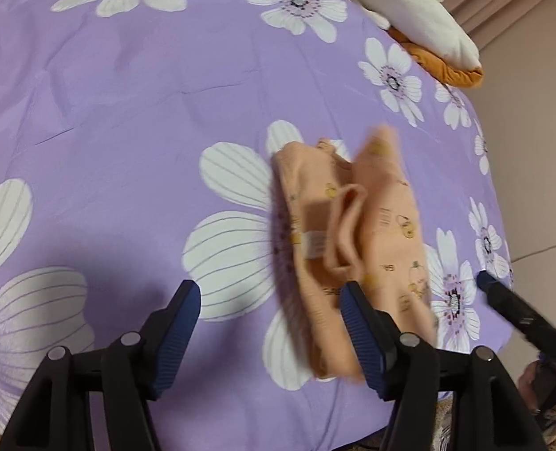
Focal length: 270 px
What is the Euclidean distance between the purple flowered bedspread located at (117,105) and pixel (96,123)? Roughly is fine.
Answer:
The distance is about 0.03 m.
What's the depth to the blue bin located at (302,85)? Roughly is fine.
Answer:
This photo doesn't show any blue bin.
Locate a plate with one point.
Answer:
I can't spot any plate.
